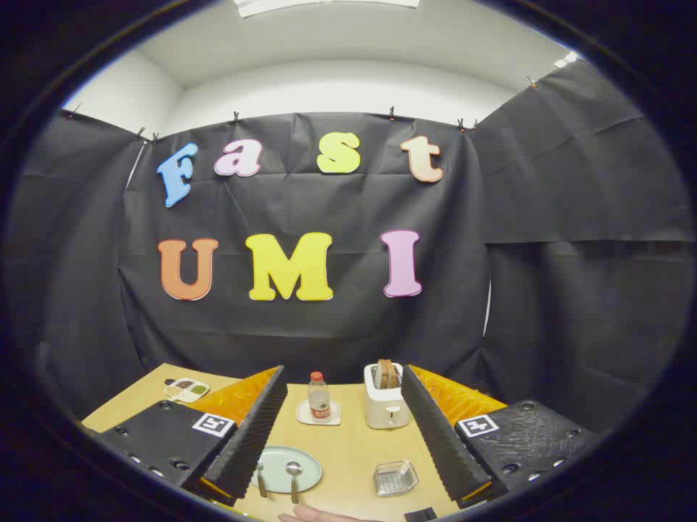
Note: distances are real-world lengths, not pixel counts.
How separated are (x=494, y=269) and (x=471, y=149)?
2.224 ft

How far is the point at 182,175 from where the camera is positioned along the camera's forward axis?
0.85 meters

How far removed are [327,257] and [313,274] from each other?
0.302ft

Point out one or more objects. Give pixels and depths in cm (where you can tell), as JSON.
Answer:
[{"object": "pale green plate", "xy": [305, 465]}, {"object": "red cap", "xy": [317, 377], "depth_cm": 51.5}, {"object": "white toaster", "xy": [385, 397], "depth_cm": 47.9}, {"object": "wire cutlery holder", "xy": [396, 478]}, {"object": "fork", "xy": [260, 481]}, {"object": "divided snack dish", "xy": [186, 389], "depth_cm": 56.7}]

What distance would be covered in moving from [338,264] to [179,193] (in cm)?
85.5

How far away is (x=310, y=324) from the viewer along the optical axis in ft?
2.92

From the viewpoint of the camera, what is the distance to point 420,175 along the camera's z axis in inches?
36.86

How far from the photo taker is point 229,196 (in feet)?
2.91

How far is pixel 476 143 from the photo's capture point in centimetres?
88.6

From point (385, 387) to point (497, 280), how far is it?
0.69m

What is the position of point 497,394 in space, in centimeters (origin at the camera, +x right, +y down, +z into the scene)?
(67.1, 67.9, 71.0)

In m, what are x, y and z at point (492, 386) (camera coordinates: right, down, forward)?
(0.662, 0.656, 0.759)

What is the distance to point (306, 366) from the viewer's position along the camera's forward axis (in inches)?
34.47

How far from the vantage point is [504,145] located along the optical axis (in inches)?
27.58

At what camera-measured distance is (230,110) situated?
2.942 ft
